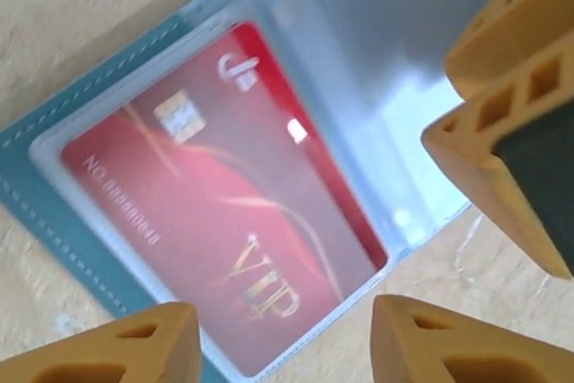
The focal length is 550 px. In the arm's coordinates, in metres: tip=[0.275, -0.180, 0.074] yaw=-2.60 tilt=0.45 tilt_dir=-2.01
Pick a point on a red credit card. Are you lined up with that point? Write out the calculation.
Red credit card: at (218, 209)
Going straight down, the gripper lands at: (209, 220)
Offset right in the image ≈ 0.002 m
Offset up in the image ≈ 0.003 m
Image right, in the arm's axes = (cos(yaw), sin(yaw)) = (cos(-2.60), sin(-2.60)) = (-0.857, -0.516)
Image up, in the arm's axes = (-sin(yaw), cos(yaw)) = (0.516, -0.857)
Move = offset right × image right + offset up × image up = 0.002 × (-0.857, -0.516) + 0.003 × (0.516, -0.857) = (0.000, -0.004) m
New position = tip + move = (0.275, -0.180) + (0.000, -0.004) = (0.275, -0.184) m
Distance to move = √(0.000² + (-0.004)²) = 0.004 m
Lined up (within 0.02 m)? 0.004 < 0.02, so yes
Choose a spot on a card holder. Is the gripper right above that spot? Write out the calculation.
Card holder: at (13, 169)
Going straight down, the gripper lands at: (209, 220)
Offset right in the image ≈ -0.044 m
Offset up in the image ≈ 0.017 m
Image right, in the arm's axes = (cos(yaw), sin(yaw)) = (cos(-2.60), sin(-2.60)) = (-0.857, -0.516)
Image up, in the arm's axes = (-sin(yaw), cos(yaw)) = (0.516, -0.857)
Move = offset right × image right + offset up × image up = -0.044 × (-0.857, -0.516) + 0.017 × (0.516, -0.857) = (0.046, 0.008) m
New position = tip + move = (0.275, -0.180) + (0.046, 0.008) = (0.321, -0.172) m
Distance to move = √(0.046² + 0.008²) = 0.047 m
Lined up (within 0.02 m)? 0.047 ≥ 0.02, so no
